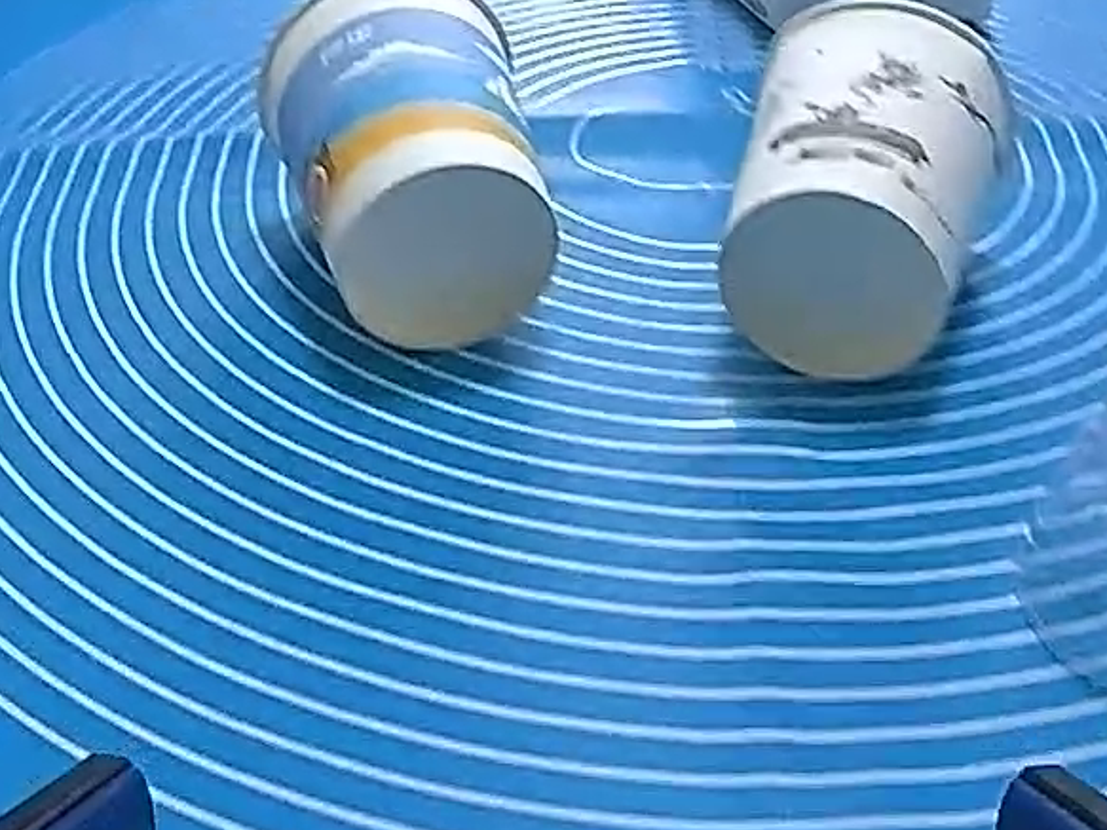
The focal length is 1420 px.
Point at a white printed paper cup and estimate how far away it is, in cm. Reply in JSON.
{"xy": [881, 128], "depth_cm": 30.1}
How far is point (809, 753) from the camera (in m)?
0.231
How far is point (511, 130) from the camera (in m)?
0.320
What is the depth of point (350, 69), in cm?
32.6
